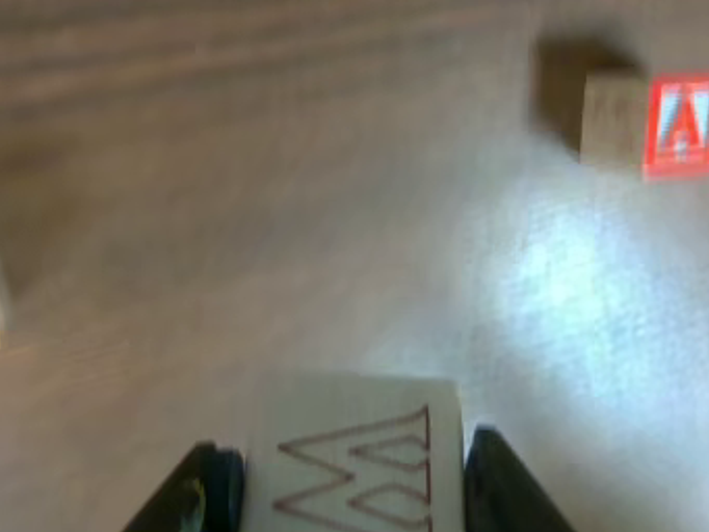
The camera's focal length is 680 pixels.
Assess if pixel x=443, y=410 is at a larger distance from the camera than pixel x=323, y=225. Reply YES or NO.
NO
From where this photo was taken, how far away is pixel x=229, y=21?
about 18.7cm
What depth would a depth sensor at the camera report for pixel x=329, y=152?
about 20.8cm
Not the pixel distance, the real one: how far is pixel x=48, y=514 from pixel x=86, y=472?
about 1.7cm
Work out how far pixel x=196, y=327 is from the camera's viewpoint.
about 20.8cm
